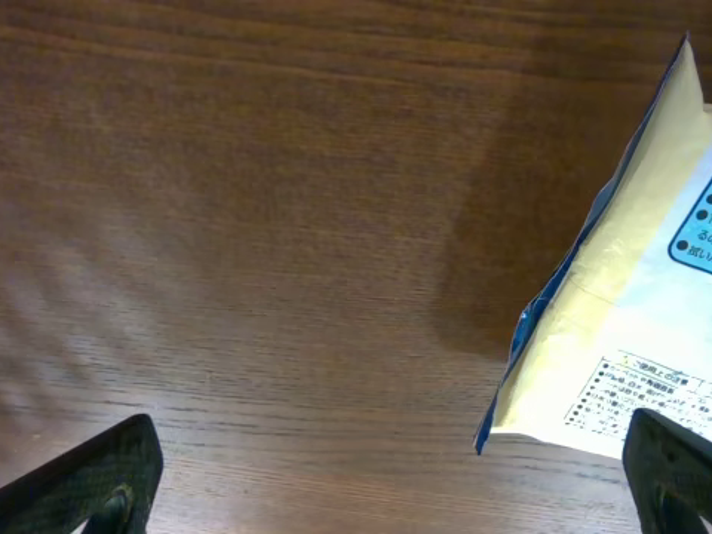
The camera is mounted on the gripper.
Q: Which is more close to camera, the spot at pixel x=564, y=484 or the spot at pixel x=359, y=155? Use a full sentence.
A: Between the spot at pixel x=359, y=155 and the spot at pixel x=564, y=484, the nearer to the camera turns out to be the spot at pixel x=359, y=155.
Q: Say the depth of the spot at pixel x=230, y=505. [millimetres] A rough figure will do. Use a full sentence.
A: Measured from the camera, the spot at pixel x=230, y=505 is 245 mm away.
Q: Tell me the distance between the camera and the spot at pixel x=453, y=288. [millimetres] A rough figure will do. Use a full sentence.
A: Judging by eye, the spot at pixel x=453, y=288 is 179 mm from the camera.
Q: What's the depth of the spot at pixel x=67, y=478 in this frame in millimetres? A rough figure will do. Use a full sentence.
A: From the viewpoint of this photo, the spot at pixel x=67, y=478 is 73 mm away.
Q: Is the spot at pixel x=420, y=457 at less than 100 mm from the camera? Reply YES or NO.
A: NO
